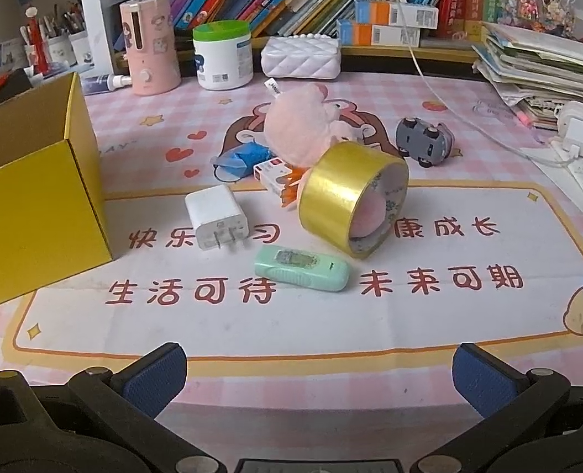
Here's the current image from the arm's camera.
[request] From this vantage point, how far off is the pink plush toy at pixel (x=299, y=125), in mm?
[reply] Roughly 385 mm.
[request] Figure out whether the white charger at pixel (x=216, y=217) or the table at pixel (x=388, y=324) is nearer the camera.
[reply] The table sits closer.
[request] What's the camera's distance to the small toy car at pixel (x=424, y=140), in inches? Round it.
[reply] Maybe 16 in.
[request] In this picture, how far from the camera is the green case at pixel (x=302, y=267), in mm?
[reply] That's 294 mm.
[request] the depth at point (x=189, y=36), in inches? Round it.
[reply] It's 27 in away.
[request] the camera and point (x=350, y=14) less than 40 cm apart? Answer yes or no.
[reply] no
